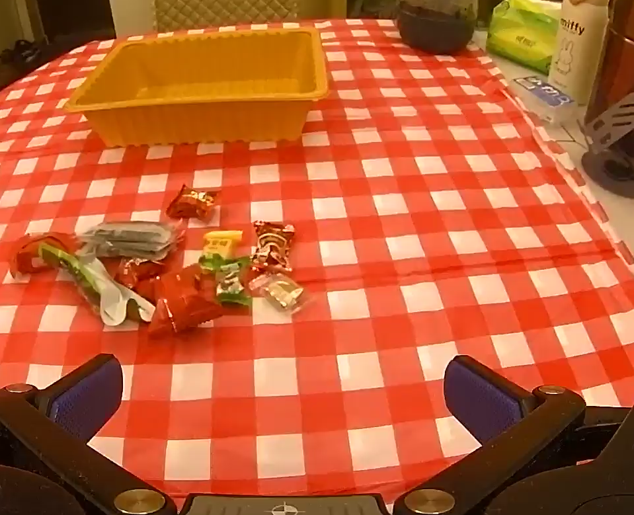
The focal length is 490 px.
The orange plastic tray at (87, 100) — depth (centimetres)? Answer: 48.2 centimetres or so.
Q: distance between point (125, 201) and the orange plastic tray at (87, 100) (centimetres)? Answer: That's roughly 14.4 centimetres.
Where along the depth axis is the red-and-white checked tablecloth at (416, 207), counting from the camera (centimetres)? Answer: It's about 43.6 centimetres away.
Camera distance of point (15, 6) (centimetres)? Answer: 253.2 centimetres.
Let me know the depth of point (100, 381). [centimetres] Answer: Approximately 11.1 centimetres.
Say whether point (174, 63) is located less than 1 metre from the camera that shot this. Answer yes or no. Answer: yes
